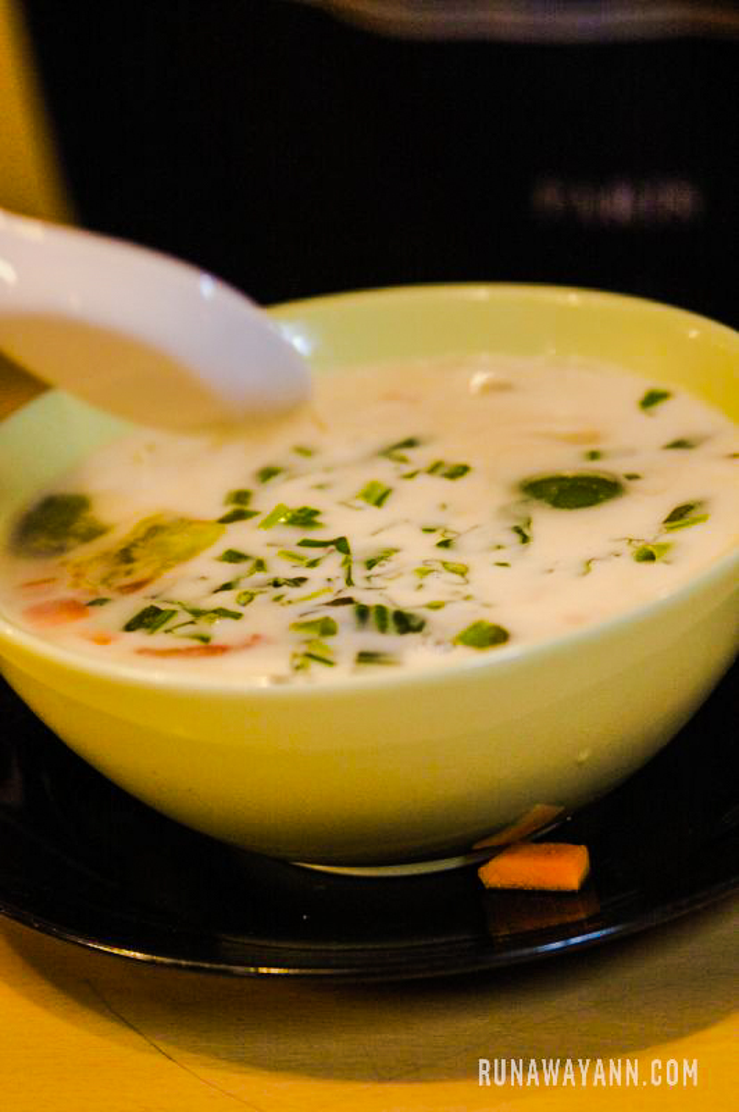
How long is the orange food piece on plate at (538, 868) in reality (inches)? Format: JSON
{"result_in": 0.8}

